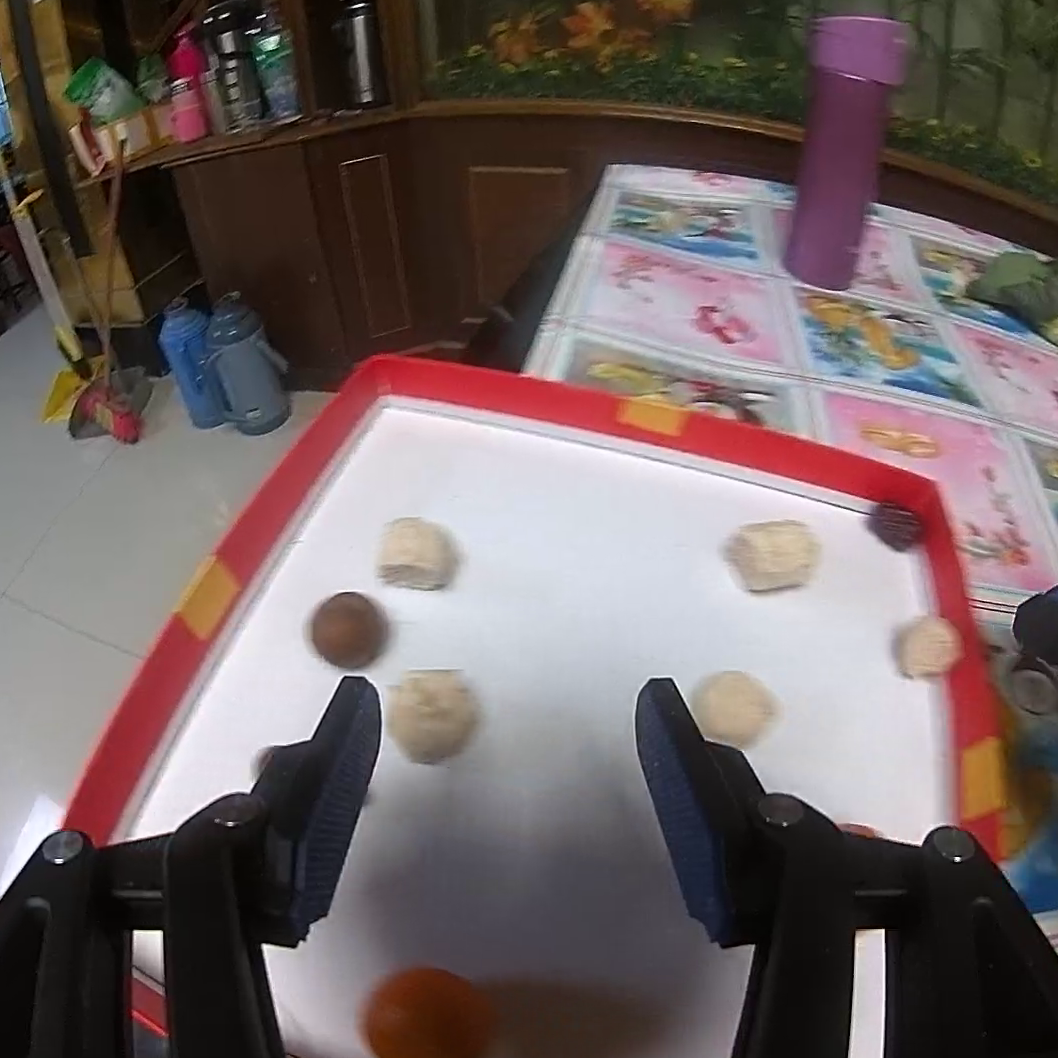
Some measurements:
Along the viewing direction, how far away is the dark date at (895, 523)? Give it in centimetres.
Maybe 22.7 cm.
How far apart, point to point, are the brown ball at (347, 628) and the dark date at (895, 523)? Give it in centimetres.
About 22.1 cm, straight-line.
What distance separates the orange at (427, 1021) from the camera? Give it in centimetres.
Roughly 10.6 cm from the viewpoint.
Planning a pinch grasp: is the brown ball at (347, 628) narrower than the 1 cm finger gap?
No
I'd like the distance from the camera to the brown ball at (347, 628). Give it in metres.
Maybe 0.182 m.
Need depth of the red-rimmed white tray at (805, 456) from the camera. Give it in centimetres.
About 23.9 cm.
